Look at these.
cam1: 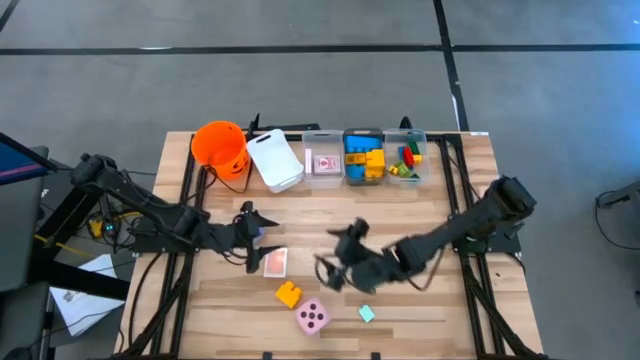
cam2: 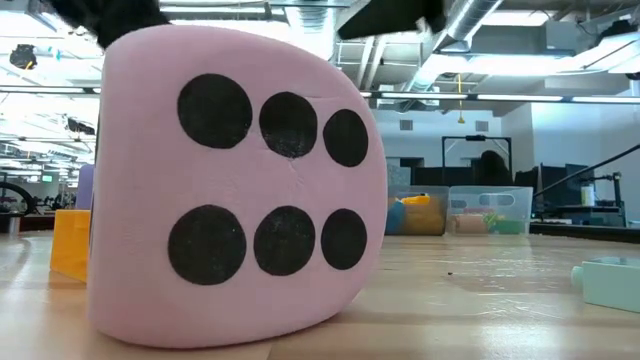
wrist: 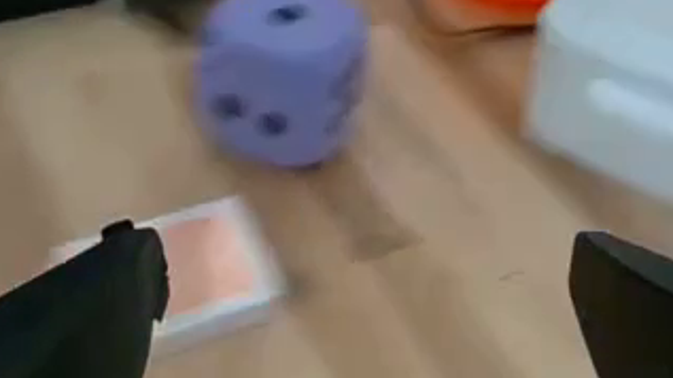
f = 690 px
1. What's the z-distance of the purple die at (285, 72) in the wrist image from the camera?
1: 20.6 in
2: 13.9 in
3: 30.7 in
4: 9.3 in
2
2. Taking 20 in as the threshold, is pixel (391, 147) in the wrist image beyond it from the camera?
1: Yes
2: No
2
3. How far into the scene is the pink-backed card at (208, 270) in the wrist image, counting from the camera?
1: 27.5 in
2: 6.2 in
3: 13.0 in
3
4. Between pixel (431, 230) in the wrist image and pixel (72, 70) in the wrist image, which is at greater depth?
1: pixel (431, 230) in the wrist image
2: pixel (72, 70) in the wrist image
2
